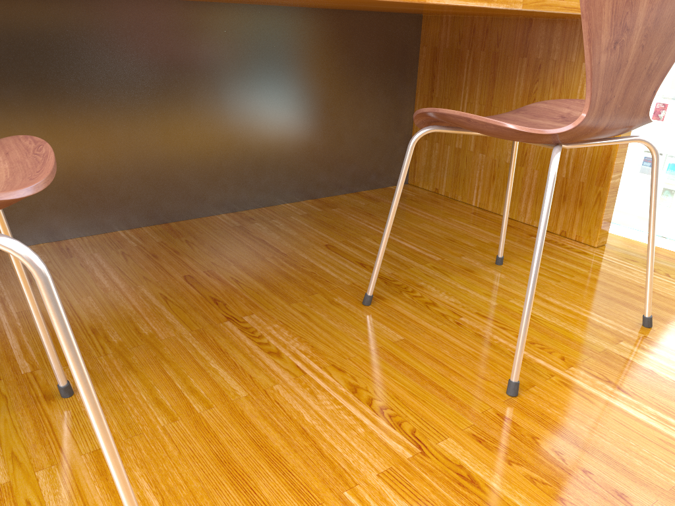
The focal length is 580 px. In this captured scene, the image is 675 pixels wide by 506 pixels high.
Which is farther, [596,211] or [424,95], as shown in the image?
[424,95]

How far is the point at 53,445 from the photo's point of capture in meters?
0.76

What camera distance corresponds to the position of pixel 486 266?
138 centimetres

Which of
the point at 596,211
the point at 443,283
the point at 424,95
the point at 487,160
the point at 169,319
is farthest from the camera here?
the point at 424,95

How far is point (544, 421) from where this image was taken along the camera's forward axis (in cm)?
85

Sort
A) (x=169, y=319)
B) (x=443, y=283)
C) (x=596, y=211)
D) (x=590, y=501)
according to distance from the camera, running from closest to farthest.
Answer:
(x=590, y=501) → (x=169, y=319) → (x=443, y=283) → (x=596, y=211)

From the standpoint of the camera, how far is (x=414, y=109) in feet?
6.47

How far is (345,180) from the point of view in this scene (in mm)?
1896

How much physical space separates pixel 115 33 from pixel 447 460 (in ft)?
3.86

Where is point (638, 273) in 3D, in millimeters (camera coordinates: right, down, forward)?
(711, 49, 1381)

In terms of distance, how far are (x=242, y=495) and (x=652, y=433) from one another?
58 centimetres

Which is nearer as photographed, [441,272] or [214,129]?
[441,272]

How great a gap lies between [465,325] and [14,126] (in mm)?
1056

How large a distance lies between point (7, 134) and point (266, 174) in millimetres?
671

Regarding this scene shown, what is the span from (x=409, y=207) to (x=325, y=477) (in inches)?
46.7

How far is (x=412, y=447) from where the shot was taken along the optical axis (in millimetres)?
782

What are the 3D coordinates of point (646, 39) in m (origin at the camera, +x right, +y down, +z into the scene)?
(0.44, -0.30, 0.83)

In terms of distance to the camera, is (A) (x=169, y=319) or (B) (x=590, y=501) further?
(A) (x=169, y=319)

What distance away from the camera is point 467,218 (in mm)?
1725

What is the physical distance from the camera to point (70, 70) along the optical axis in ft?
4.33

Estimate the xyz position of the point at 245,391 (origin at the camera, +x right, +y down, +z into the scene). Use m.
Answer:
(-0.14, 0.21, 0.88)

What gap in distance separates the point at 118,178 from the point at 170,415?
2.70 ft

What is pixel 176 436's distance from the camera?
0.78 metres
